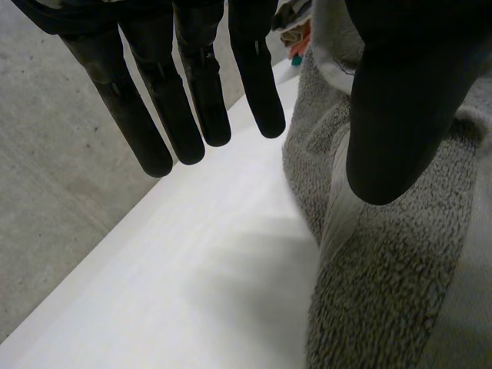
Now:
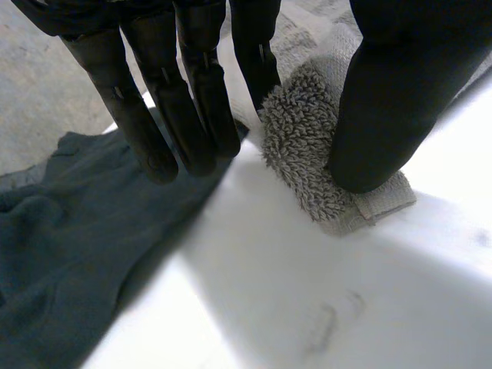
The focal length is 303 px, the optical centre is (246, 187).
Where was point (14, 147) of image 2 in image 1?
out of view
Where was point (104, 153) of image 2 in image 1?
out of view
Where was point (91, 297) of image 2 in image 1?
out of view
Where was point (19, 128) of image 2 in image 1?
out of view
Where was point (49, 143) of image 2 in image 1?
out of view
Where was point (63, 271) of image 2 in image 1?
out of view
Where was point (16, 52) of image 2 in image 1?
out of view
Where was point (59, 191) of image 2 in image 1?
out of view
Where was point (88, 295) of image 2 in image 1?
out of view
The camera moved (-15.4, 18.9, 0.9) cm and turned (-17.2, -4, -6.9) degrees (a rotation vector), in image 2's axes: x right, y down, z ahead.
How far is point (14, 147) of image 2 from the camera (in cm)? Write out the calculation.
Same point in image 1: out of view, so can't triangulate
Depth by eye: about 50.2 cm
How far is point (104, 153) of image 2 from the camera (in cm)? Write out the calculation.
Same point in image 1: out of view, so can't triangulate
Depth by eye: about 26.8 cm
